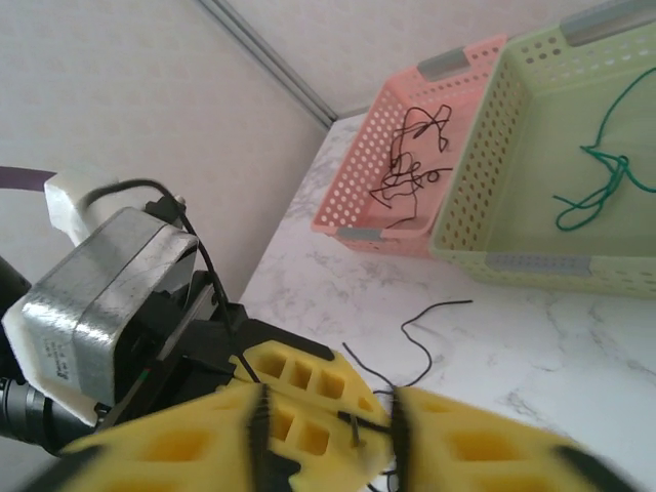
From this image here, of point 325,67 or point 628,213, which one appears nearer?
point 628,213

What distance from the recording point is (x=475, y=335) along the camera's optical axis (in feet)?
1.347

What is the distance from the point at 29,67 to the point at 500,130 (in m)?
0.684

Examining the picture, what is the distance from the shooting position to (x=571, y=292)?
1.199 feet

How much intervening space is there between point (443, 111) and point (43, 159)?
0.628m

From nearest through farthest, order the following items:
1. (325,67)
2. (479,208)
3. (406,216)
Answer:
(479,208) < (406,216) < (325,67)

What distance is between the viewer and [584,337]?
340 millimetres

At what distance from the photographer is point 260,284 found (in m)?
0.760

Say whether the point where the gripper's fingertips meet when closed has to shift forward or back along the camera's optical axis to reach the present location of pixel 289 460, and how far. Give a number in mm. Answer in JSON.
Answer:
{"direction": "forward", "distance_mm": 37}

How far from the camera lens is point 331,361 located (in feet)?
0.525

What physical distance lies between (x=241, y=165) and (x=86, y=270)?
30.27 inches

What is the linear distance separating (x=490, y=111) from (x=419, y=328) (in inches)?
10.27

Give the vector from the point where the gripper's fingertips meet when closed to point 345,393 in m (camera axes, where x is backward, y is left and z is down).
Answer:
(-0.058, -0.006, 0.018)

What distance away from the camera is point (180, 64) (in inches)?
29.63

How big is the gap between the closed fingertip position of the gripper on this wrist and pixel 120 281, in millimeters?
61

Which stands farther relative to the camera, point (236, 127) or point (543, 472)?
point (236, 127)

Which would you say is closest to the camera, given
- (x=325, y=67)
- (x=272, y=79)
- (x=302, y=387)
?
(x=302, y=387)

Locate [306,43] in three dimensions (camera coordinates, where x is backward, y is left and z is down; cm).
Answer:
(-76.6, 4.0, -39.1)

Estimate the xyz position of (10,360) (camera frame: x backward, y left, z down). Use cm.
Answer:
(-16.3, 12.9, 4.5)

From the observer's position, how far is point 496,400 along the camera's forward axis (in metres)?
0.364

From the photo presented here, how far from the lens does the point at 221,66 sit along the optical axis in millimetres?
803

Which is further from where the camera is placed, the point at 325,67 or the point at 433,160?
the point at 325,67

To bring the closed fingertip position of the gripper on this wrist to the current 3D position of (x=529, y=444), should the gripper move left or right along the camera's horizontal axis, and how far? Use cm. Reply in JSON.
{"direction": "right", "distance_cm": 3.2}

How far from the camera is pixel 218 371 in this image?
0.151 m

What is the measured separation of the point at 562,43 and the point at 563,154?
124 mm

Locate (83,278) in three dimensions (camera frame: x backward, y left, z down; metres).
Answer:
(-0.102, 0.062, 0.007)

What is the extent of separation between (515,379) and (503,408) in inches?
1.08
